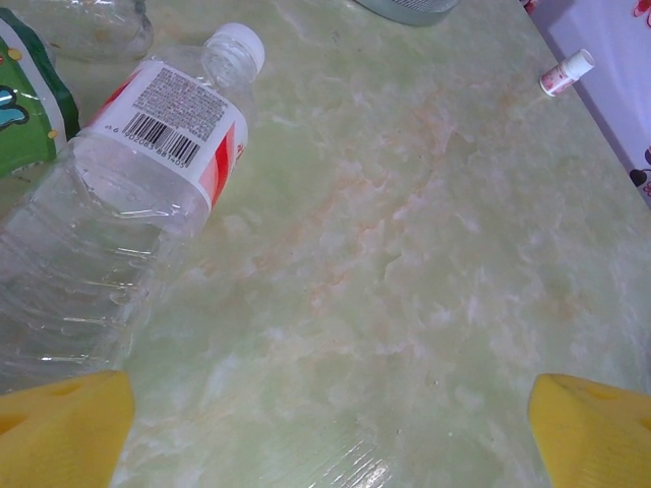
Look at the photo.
[request] Which is nearest the camera out of the tiny white-capped bottle at column 565, row 73 and the red-white barcode label at column 171, row 120?
[reply] red-white barcode label
[request] How far is the spot at column 472, row 214 from me, looking through this camera? In cm, please. Just the number.
[reply] 33.6
[request] Give me the depth of the spot at column 535, row 81. In cm, please. Just the number.
[reply] 47.7
[request] What's the camera depth reading for the spot at column 513, row 363? In cm, please. Just the number.
[reply] 29.8
[request] Is the distance from the camera to the spot at column 590, row 317 smaller than the distance from the camera to the spot at column 307, row 53? Yes or no?
[reply] no
